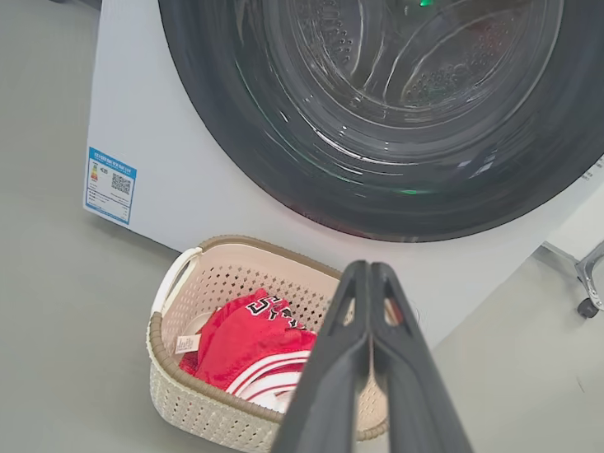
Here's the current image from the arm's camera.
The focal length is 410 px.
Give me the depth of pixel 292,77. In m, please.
The range from the camera to pixel 292,77 is 0.415 metres.

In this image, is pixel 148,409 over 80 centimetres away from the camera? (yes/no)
no

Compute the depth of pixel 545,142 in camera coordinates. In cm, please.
The estimated depth of pixel 545,142 from the camera is 33.8 centimetres.

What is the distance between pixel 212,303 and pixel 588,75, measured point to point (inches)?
Pixel 588,75 lies at a distance from pixel 212,303 of about 18.1 inches.

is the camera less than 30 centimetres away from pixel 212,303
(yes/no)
no

